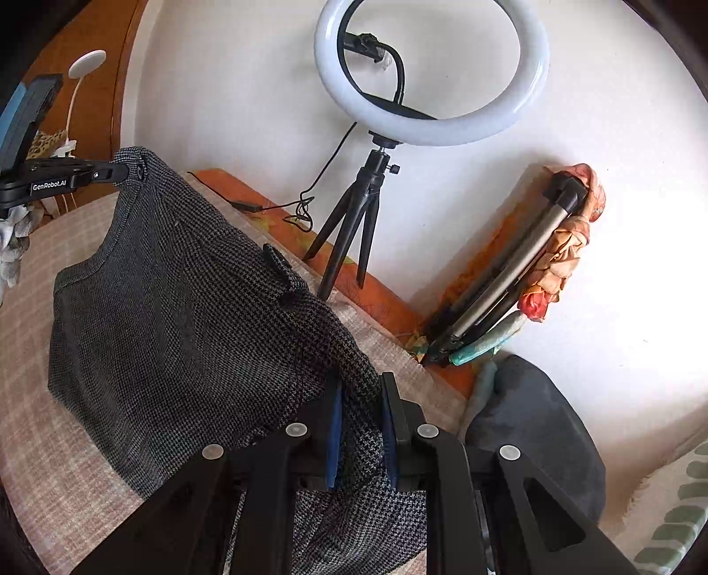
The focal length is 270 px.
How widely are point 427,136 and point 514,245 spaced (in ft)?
0.50

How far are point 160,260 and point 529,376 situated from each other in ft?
1.44

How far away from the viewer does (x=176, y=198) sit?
0.530 ft

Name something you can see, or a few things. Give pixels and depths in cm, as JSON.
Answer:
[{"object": "dark cushion", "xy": [531, 434], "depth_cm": 26.4}, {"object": "pants", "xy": [177, 319], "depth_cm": 14.9}]

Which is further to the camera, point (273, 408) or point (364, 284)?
point (364, 284)

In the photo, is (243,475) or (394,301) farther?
(394,301)

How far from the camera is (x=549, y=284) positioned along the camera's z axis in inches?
9.31

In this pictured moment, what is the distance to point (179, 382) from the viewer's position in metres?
0.13

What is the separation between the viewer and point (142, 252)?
0.16 meters

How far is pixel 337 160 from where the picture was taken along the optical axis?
0.40 m

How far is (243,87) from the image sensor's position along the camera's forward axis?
0.42 metres

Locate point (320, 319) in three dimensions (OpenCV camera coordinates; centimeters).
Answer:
(-1.6, 0.6, 12.3)

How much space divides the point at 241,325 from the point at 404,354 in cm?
25.6

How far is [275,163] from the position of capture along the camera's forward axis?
47.1cm

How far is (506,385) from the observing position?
0.31 metres

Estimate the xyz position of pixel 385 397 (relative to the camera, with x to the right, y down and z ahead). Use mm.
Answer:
(11, 34, 99)

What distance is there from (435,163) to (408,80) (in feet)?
0.41

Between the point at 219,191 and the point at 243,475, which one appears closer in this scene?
the point at 243,475
